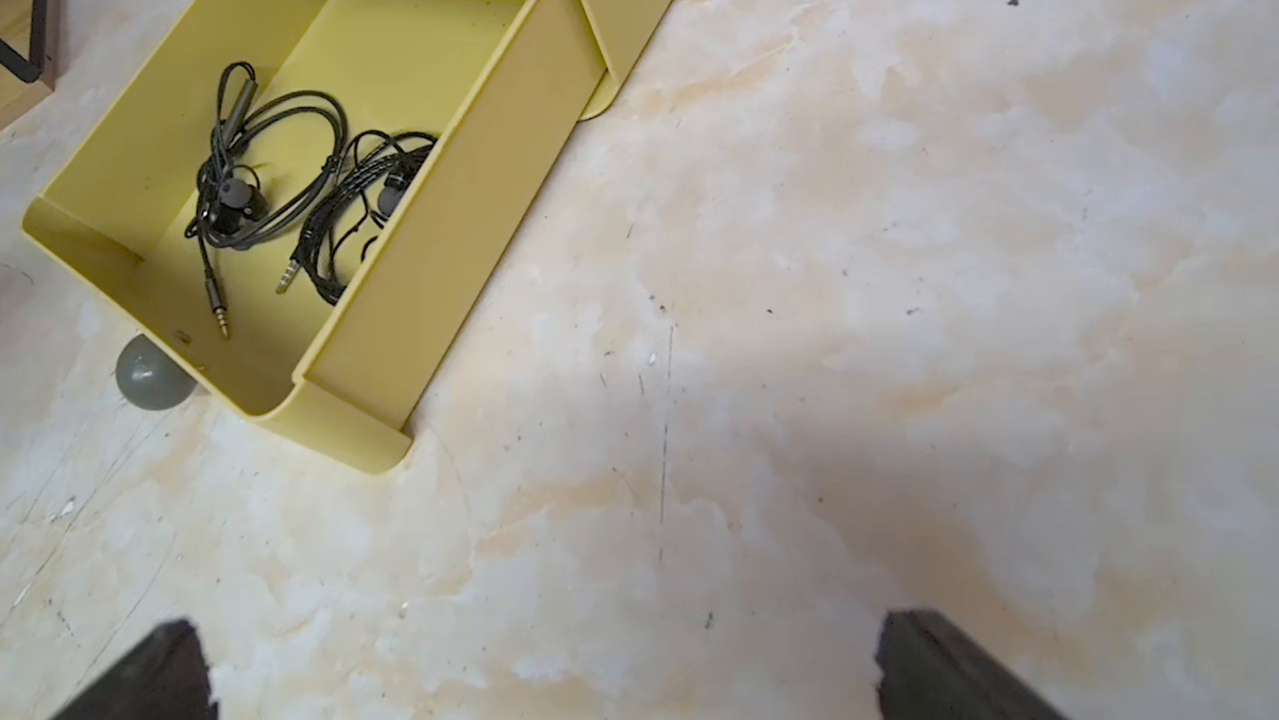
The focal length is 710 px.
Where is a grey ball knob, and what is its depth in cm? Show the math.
Position in the image: (153, 381)
Opposite edges: (121, 353), (177, 405)
Size in pixels = sqrt((177 - 121)**2 + (405 - 353)**2) = 76 px
Real size ~ 2.7 cm
Depth = focal length * real size / size in pixels = 710 * 2.7 / 76 = 25.2 cm
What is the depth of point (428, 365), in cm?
25.1
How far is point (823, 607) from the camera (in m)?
0.181
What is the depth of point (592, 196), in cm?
27.1
